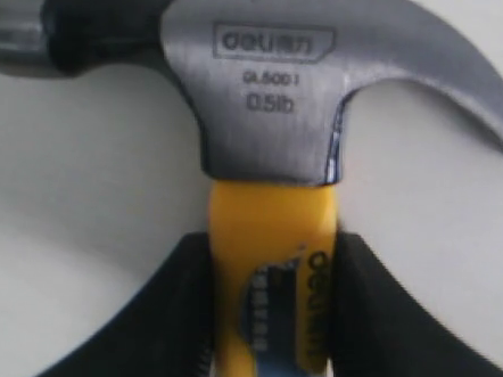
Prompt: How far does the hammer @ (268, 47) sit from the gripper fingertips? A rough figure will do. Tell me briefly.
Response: From the fingertips, the distance to the hammer @ (268, 47) comes to 6 cm.

